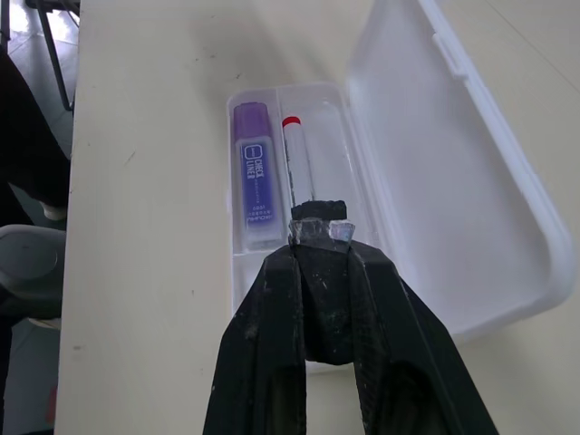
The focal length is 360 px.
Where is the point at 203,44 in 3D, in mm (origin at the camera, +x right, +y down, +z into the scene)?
(-79, -167, 340)

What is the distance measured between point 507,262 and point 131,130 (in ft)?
0.903

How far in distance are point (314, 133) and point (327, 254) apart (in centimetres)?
19.5

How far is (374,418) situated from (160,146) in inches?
10.17

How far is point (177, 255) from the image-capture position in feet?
0.756

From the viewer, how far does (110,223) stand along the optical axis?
0.245m

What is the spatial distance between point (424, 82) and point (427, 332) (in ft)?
0.514

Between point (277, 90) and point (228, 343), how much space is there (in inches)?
10.11

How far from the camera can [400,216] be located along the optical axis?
0.224 metres

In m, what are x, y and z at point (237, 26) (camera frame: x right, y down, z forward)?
(-0.048, -0.191, 0.351)

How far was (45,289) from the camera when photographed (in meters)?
0.368

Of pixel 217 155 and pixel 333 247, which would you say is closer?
pixel 333 247

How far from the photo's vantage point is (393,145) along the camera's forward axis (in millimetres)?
225

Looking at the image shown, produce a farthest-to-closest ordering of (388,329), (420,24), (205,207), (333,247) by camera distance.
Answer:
(205,207), (420,24), (333,247), (388,329)

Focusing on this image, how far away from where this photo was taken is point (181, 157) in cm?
27.2

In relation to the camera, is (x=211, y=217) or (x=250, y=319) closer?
(x=250, y=319)

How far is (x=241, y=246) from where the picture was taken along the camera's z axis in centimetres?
23.1

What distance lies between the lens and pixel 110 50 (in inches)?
13.58

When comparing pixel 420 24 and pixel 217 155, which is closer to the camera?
pixel 420 24

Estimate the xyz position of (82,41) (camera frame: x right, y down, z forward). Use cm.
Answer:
(-20.7, -18.0, 35.6)

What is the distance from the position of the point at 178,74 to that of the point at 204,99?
44mm

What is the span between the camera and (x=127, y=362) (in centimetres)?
19.9

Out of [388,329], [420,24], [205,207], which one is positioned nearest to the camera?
[388,329]
